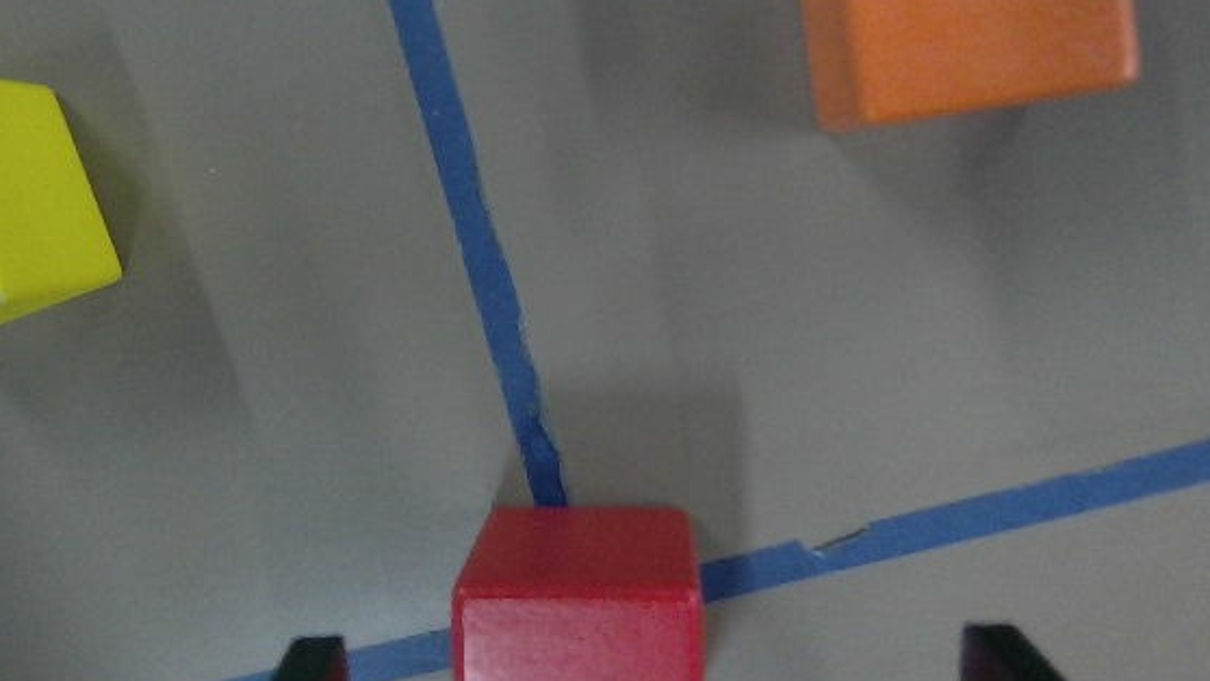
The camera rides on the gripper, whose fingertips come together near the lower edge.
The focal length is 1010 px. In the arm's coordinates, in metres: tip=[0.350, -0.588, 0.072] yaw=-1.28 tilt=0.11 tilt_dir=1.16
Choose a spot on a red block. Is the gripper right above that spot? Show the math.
Red block: at (575, 601)
Spot straight below the gripper: (649, 561)
Gap right in the image ≈ -0.015 m
Gap up in the image ≈ -0.005 m
Image right, in the arm's axes = (cos(yaw), sin(yaw)) = (cos(-1.28), sin(-1.28)) = (0.287, -0.958)
Image up, in the arm's axes = (-sin(yaw), cos(yaw)) = (0.958, 0.287)
Move = gap right × image right + gap up × image up = -0.015 × (0.287, -0.958) + (-0.005) × (0.958, 0.287) = (-0.009, 0.013) m
New position = tip + move = (0.350, -0.588) + (-0.009, 0.013) = (0.341, -0.575) m
Length of the move = √((-0.009)² + 0.013²) = 0.016 m
Lined up (within 0.02 m)? 0.016 < 0.02, so yes
